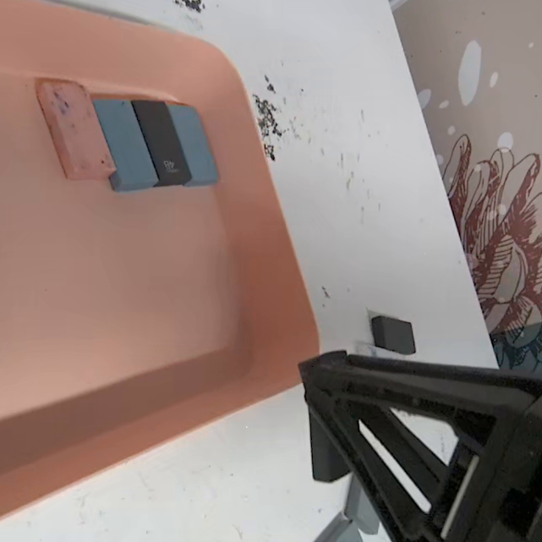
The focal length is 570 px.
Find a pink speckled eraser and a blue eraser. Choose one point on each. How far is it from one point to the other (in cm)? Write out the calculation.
Pink speckled eraser: pixel (67, 106), depth ≈ 27.8 cm
Blue eraser: pixel (134, 176), depth ≈ 29.6 cm
Gap across the image ≈ 4.1 cm
Depth gap = 29.6 - 27.8 = 1.8 cm
Distance = √(gap across the image² + depth gap²) = √(4.1² + 1.8²) = 4.5 cm
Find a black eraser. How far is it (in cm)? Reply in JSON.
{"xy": [394, 335], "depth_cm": 44.9}
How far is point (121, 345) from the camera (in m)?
0.276
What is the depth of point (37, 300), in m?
0.251
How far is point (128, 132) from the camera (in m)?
0.301
